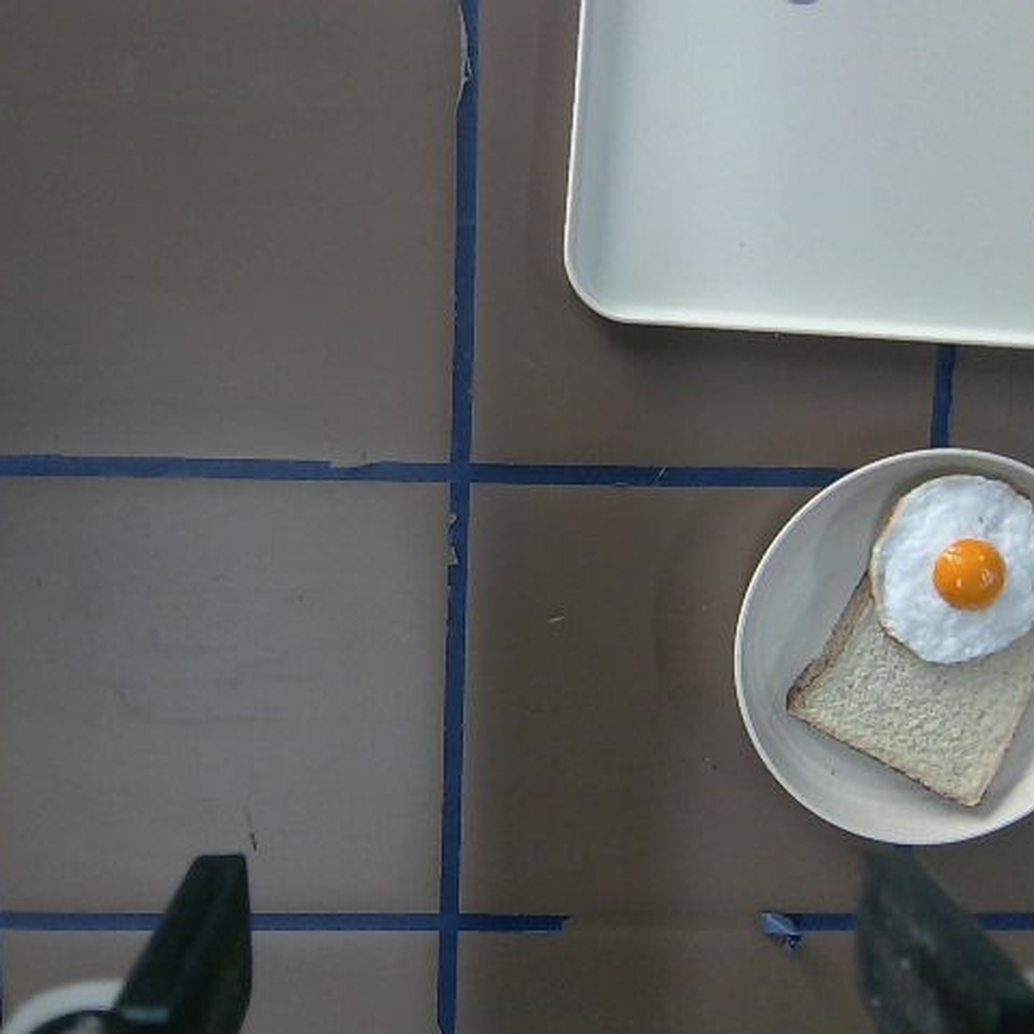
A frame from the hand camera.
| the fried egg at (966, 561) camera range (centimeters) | 47.5 |
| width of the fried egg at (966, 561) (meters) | 0.089 |
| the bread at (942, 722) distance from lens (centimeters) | 49.9 |
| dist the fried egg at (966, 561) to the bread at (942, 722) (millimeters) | 85 |
